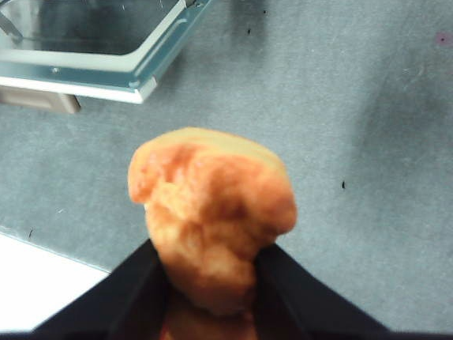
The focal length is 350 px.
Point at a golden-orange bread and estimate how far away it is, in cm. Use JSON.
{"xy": [212, 198], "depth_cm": 8.7}
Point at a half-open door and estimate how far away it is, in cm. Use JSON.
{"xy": [106, 71], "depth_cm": 22.8}
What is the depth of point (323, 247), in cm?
28.7
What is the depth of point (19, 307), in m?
0.410
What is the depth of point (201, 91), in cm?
35.0
